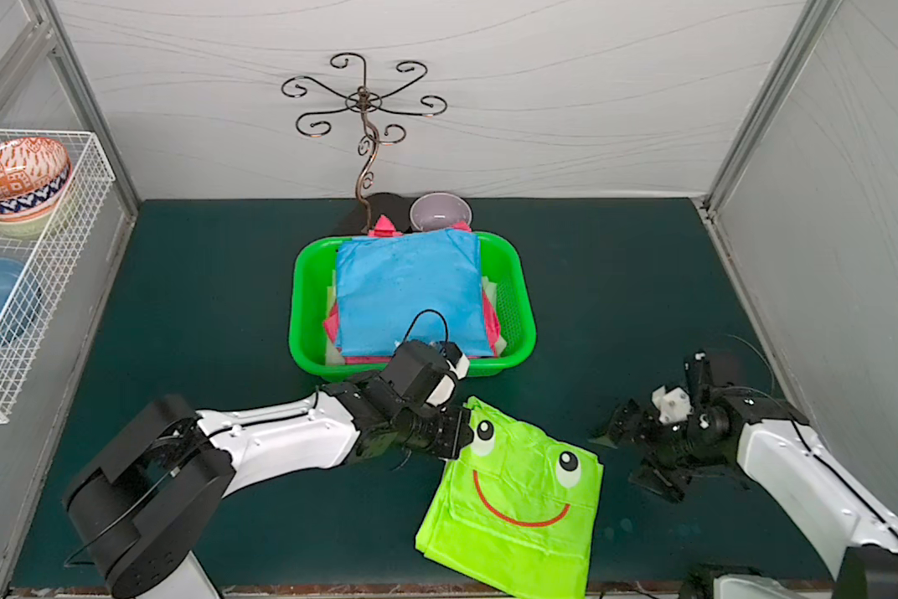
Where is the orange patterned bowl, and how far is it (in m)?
(10, 179), 0.747 m
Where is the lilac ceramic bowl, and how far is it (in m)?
(428, 211), 1.157 m
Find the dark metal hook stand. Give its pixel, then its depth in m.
(315, 122), 0.873 m
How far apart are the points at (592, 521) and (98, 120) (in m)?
1.030
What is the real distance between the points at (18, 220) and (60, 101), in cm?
42.2
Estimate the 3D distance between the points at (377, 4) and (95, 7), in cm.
43.6
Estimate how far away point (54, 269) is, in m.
0.687
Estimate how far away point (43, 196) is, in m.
0.692
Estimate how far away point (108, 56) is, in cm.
100.1
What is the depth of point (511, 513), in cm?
82.5
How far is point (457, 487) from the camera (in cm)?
82.4
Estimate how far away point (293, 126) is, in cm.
87.3
